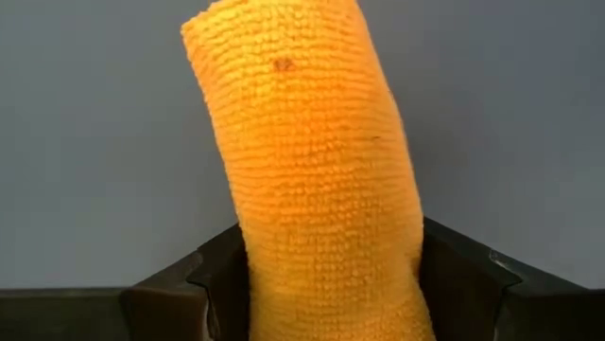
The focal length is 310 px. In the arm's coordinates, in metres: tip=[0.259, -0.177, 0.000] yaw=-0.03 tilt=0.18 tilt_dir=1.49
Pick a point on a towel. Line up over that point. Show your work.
Towel: at (313, 142)
Going straight down, the gripper lands at: (333, 227)
Gap right in the image: about -0.008 m
Gap up in the image: about 0.033 m
Image right, in the arm's axes = (cos(yaw), sin(yaw)) = (cos(-0.03), sin(-0.03)) = (1.000, -0.030)
Image up, in the arm's axes = (-sin(yaw), cos(yaw)) = (0.030, 1.000)
Move = gap right * image right + gap up * image up = -0.008 * (1.000, -0.030) + 0.033 * (0.030, 1.000) = (-0.007, 0.033) m
Goal = tip + move = (0.259, -0.177) + (-0.007, 0.033) = (0.252, -0.144) m
Length of the move = sqrt((-0.007)^2 + 0.033^2) = 0.034 m
Lined up already (within 0.02 m)? 0.034 >= 0.02, so no
